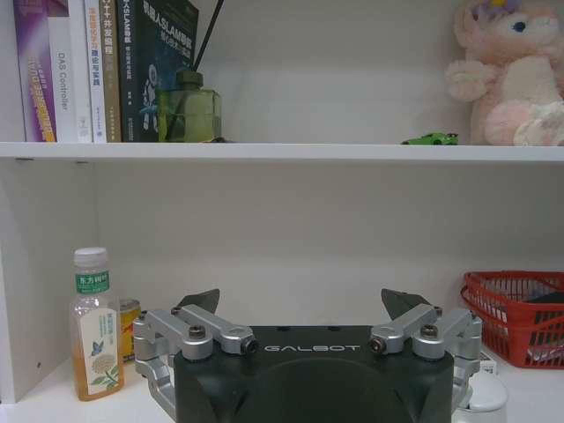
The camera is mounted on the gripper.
- What's the camera depth reading for the pink teddy bear? I need it in cm. Format: JSON
- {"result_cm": 55.6}
- how big is the tall bottle at (94, 307) lengthwise
I need it in cm. Format: JSON
- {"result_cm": 20.6}
- At what distance from the camera does the tiny green toy car appear? I need it in cm. Format: JSON
- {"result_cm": 49.9}
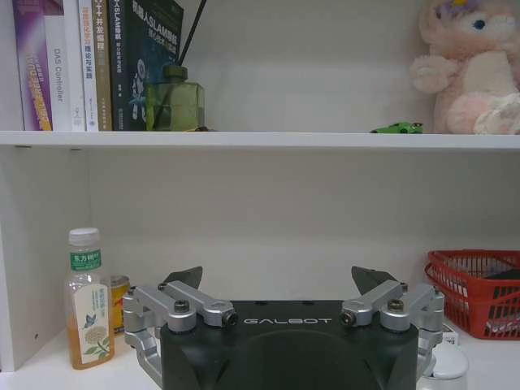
- What's the camera depth reading for the tall bottle at (87, 284)? I need it in cm. Format: JSON
- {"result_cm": 46.3}
- At what distance from the camera does the pink teddy bear appear? I need it in cm. Format: JSON
- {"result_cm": 55.7}
